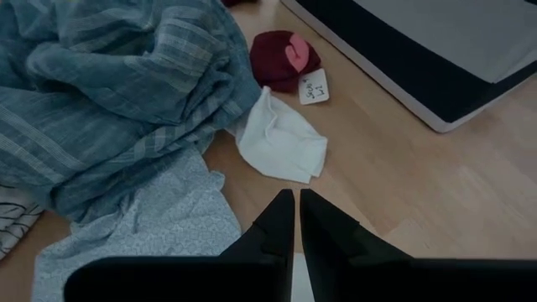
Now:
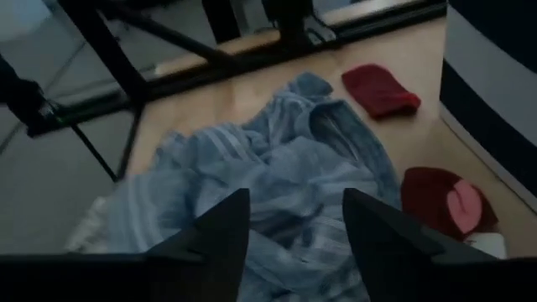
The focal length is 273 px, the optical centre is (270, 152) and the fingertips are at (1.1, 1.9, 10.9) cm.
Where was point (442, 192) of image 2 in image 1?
[282, 46]
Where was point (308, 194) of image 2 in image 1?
[146, 9]
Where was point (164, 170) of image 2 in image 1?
out of view
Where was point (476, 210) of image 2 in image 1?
[305, 54]
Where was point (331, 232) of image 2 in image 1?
[171, 29]
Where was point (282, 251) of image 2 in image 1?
[127, 57]
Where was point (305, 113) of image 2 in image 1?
out of view
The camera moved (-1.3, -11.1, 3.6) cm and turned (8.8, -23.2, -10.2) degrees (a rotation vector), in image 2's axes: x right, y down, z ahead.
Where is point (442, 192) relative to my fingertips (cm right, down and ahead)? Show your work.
In image 1: (282, 46)
Lens distortion: small
Corrected for the turn = (282, 46) rotated by (-8.8, 23.2, 10.2) degrees = (415, 97)
Disparity in y = 97 - 192 = -95 px
Pixels from centre = 97 - 152 = -55 px
Depth = (focal length * move down - pixels from centre * move ahead) / disparity = (273 * (-11.1) - (-55) * 3.6) / (-95) = (-3030.3 - (-198)) / (-95) = -2832.3 / (-95) = 29.8 cm
Right of the camera = (x - centre x) * depth / focal length = (442 - 270) * 29.8 / 273 = 18.8 cm
Down from the camera = (y - centre y) * depth / focal length = (192 - 152) * 29.8 / 273 = 4.4 cm
From the fingertips = (right, down, depth) - fingertips = (18.8, 4.4, 29.8) - (1.1, 1.9, 10.9) = (17.7, 2.5, 18.9) cm
Between the fingers? no
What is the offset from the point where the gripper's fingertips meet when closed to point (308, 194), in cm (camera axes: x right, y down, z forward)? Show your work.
In image 1: (146, 9)
Lens distortion: small
Corrected for the turn = (146, 9) rotated by (-8.8, 23.2, 10.2) degrees = (287, 59)
Disparity in y = 59 - 194 = -135 px
Pixels from centre = 59 - 152 = -93 px
Depth = (focal length * move down - pixels from centre * move ahead) / disparity = (273 * (-11.1) - (-93) * 3.6) / (-135) = (-3030.3 - (-334.8)) / (-135) = -2695.5 / (-135) = 20.0 cm
Right of the camera = (x - centre x) * depth / focal length = (308 - 270) * 20.0 / 273 = 2.8 cm
Down from the camera = (y - centre y) * depth / focal length = (194 - 152) * 20.0 / 273 = 3.1 cm
From the fingertips = (right, down, depth) - fingertips = (2.8, 3.1, 20.0) - (1.1, 1.9, 10.9) = (1.7, 1.2, 9.1) cm
Between the fingers? no
